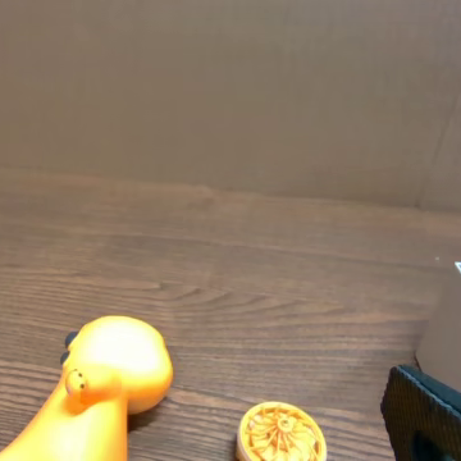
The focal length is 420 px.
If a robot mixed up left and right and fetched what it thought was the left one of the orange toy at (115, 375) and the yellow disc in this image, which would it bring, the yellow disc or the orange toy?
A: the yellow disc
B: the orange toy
A
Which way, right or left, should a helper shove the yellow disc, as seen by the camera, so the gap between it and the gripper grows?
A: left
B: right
B
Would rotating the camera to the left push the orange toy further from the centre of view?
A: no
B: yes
A
